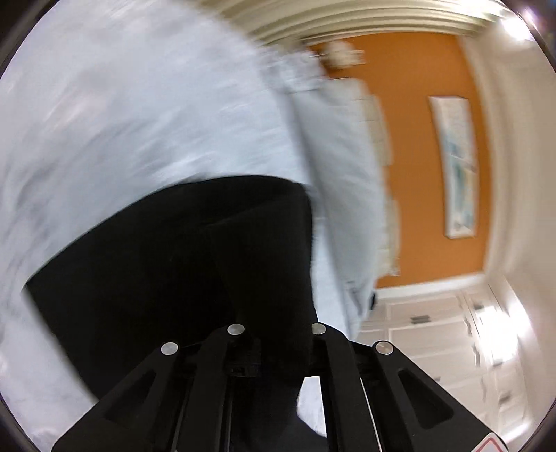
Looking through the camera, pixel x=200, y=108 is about 27.0 cm away.
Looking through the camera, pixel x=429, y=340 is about 159.4 cm away.
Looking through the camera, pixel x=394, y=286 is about 229.1 cm away.
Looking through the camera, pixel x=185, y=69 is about 23.2 cm away.
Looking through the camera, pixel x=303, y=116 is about 68.3 cm away.
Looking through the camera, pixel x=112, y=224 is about 13.9 cm away.
